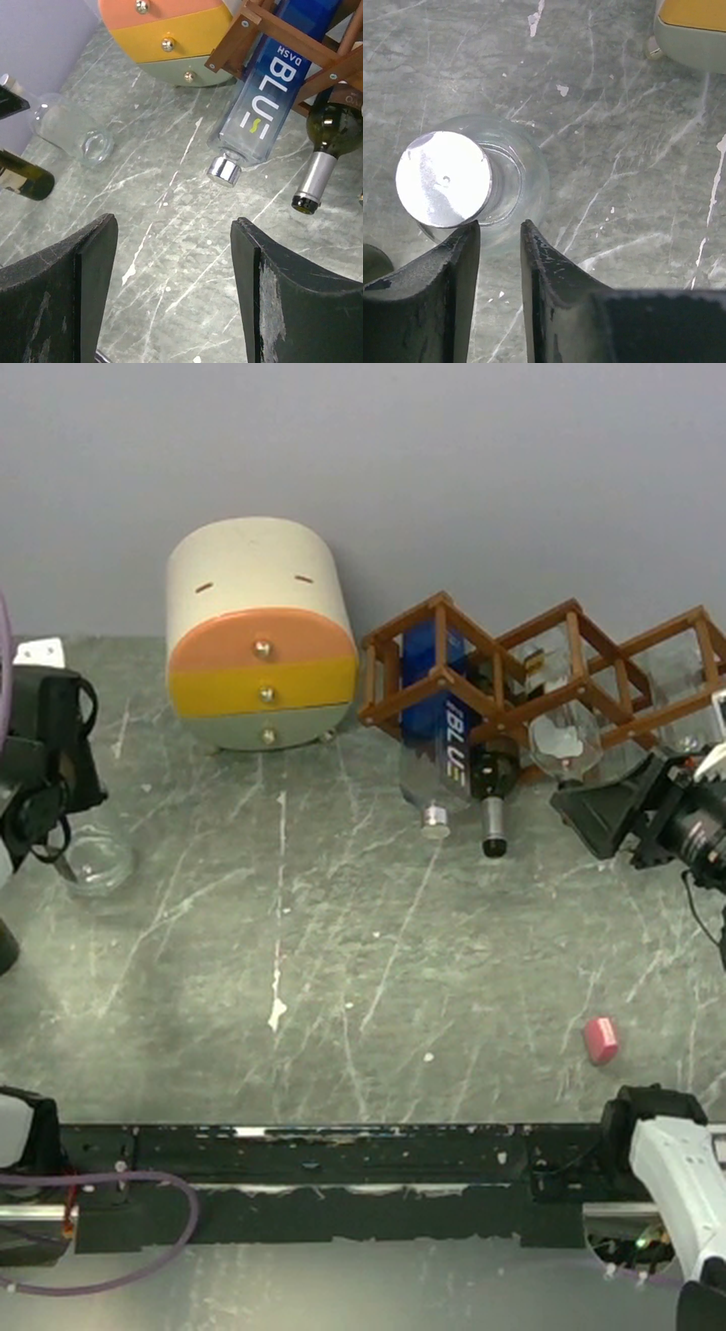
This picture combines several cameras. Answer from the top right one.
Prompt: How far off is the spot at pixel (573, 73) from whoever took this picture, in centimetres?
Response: 34.7 centimetres.

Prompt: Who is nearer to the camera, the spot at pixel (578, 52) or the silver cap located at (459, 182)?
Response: The silver cap located at (459, 182).

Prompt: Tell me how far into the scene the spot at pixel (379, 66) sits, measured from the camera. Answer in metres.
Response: 0.328 metres.

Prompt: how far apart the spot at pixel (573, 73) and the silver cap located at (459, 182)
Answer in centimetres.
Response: 27.3 centimetres.

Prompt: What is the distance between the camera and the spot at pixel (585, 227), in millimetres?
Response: 345 millimetres.

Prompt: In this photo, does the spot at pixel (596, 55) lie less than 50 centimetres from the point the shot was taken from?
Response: Yep.

